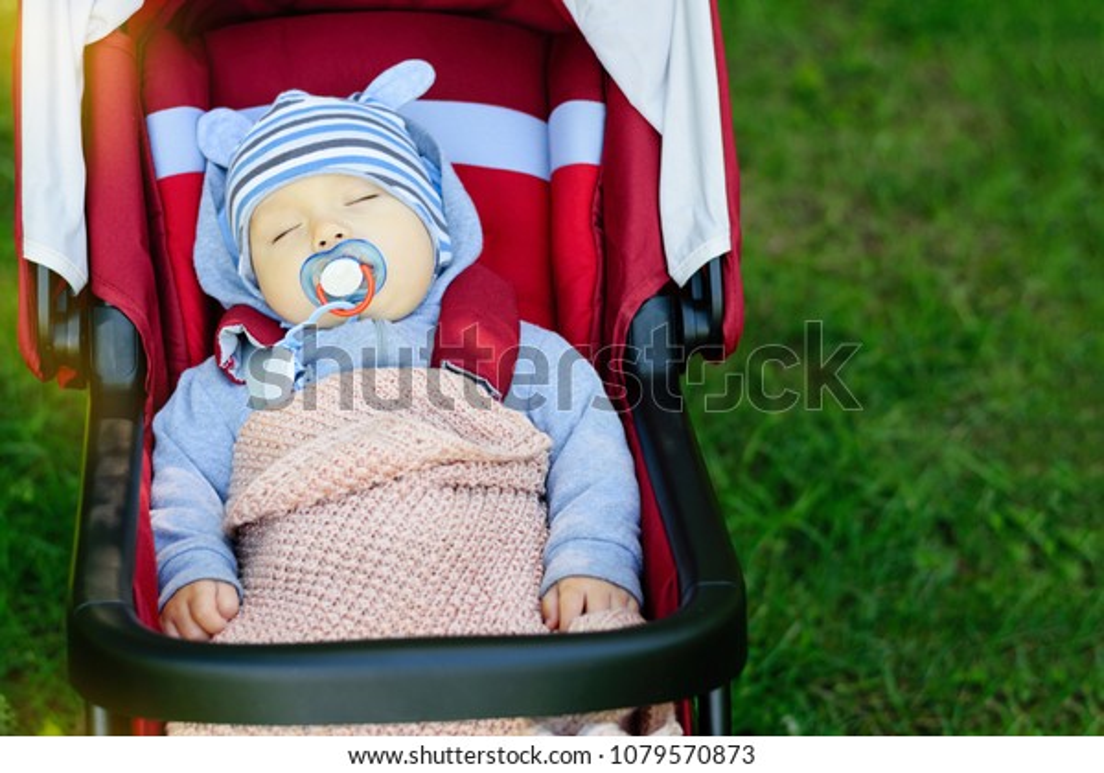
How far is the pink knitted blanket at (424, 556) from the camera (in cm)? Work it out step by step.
Edge pixels: (165, 727), (682, 731)
True span ≈ 27.8 cm
Span in pixels = √((682 − 165)² + (731 − 727)²) = 517 px
Focal length ≈ 4450 px
Distance = focal length × true span / span in pixels = 4450 × 27.8 / 517 = 239.3 cm
